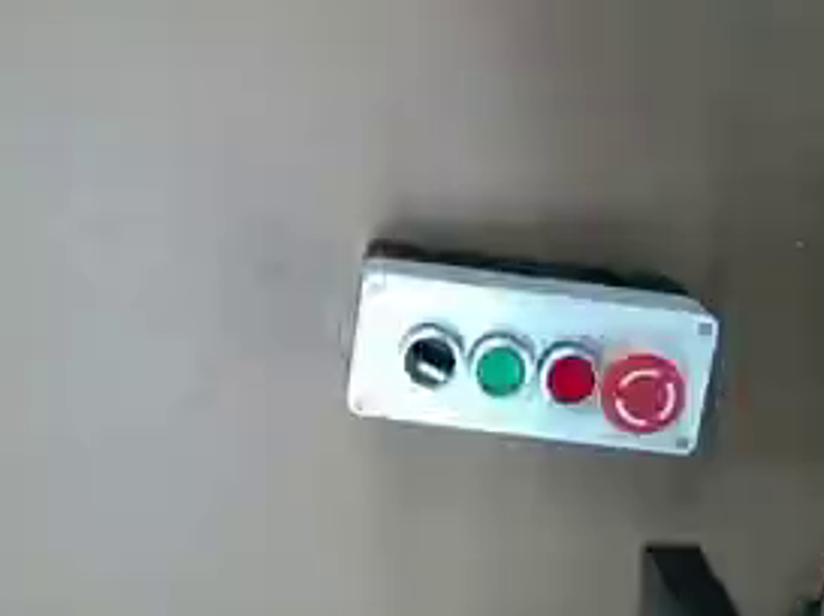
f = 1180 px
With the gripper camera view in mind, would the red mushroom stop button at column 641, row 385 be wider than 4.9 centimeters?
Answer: No.
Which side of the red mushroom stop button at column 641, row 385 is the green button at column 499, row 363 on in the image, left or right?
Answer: Left.
